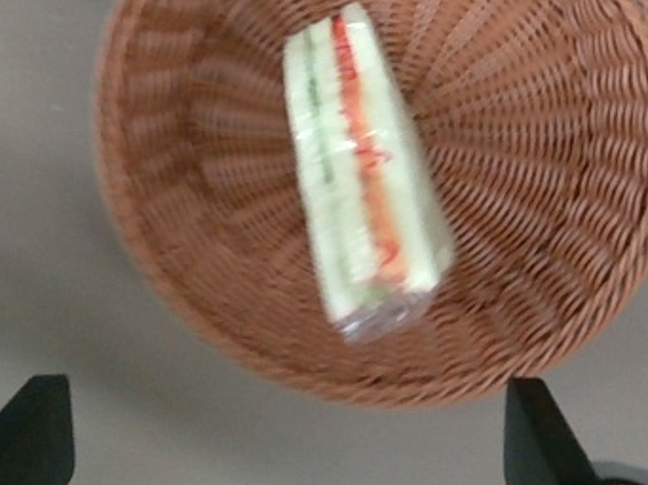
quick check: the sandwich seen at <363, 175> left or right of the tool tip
Right, that's it.

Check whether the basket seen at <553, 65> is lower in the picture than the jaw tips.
No.

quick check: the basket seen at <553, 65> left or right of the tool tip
Right, that's it.

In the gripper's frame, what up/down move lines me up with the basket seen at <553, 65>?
Move the gripper 5.9 cm up.

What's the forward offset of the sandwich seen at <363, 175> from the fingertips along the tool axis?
16.4 cm along the approach axis.

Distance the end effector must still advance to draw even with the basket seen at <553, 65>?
About 23.1 cm.

